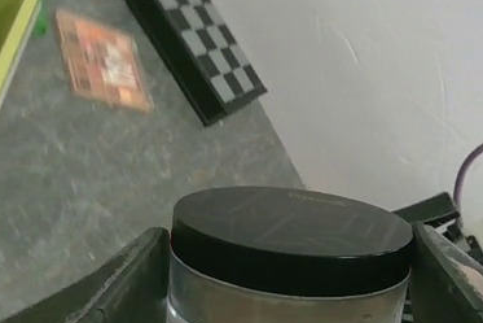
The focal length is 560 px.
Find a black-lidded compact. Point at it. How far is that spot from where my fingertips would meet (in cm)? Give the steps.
Where the fingertips would meet: pixel (288, 235), depth ≈ 14.9 cm
Black-lidded compact: pixel (288, 243), depth ≈ 12.5 cm
Ahead = object depth − fingertip depth = 12.5 − 14.9 = -2.4 cm
Right of the fingertips ≈ 0.0 cm
Down from the fingertips ≈ -0.1 cm
Distance = √(ahead² + right² + down²) = √((-2.4)² + 0.0² + (-0.1)²) = 2.4 cm
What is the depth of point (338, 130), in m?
0.910
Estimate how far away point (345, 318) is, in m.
0.125
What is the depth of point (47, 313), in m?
0.086
